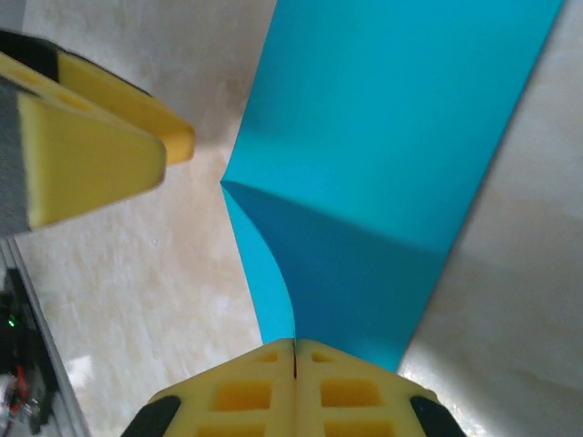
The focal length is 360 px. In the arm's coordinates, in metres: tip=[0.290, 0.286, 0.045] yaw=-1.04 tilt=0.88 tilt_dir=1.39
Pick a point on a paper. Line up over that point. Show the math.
Paper: at (392, 137)
Going straight down, the gripper lands at: (353, 338)
Error right in the picture ~ 0.014 m
Error up in the picture ~ 0.062 m
Picture right, in the arm's axes = (cos(yaw), sin(yaw)) = (cos(-1.04), sin(-1.04)) = (0.506, -0.862)
Picture up, in the arm's axes = (-sin(yaw), cos(yaw)) = (0.862, 0.506)
Move = error right * picture right + error up * picture up = 0.014 * (0.506, -0.862) + 0.062 * (0.862, 0.506) = (0.061, 0.019) m
New position = tip + move = (0.290, 0.286) + (0.061, 0.019) = (0.351, 0.305) m
Length of the move = sqrt(0.061**2 + 0.019**2) = 0.064 m
Lined up to begin with (within 0.02 m)? 0.064 >= 0.02, so no
